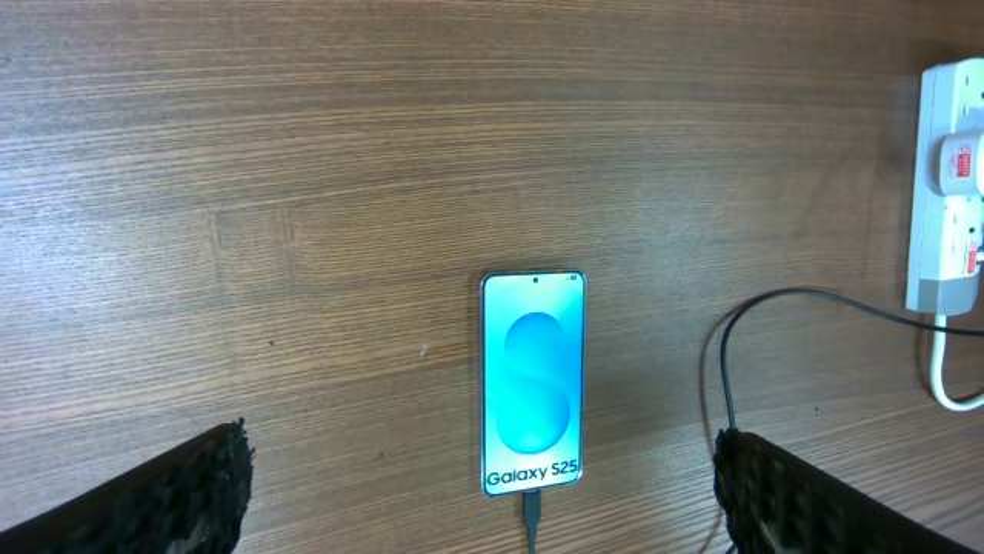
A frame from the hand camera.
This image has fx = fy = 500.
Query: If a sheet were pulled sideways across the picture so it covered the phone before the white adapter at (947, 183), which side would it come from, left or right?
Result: Left.
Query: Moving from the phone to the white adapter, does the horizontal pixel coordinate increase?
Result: Yes.
